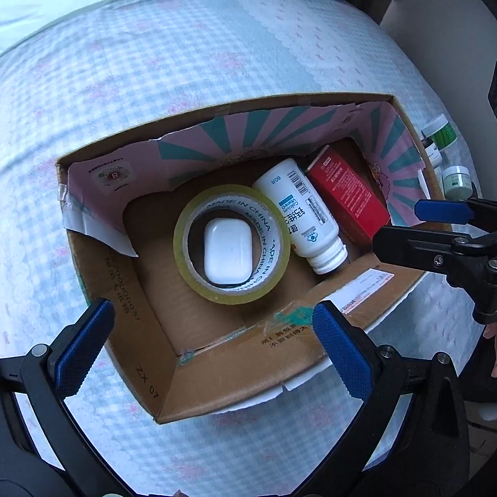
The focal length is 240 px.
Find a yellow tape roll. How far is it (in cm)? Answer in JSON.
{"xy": [245, 200], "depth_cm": 19.4}
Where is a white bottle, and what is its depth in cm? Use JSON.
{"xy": [311, 223], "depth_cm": 18.8}
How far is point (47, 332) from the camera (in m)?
0.187
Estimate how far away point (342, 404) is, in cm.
20.8
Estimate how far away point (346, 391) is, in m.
0.212
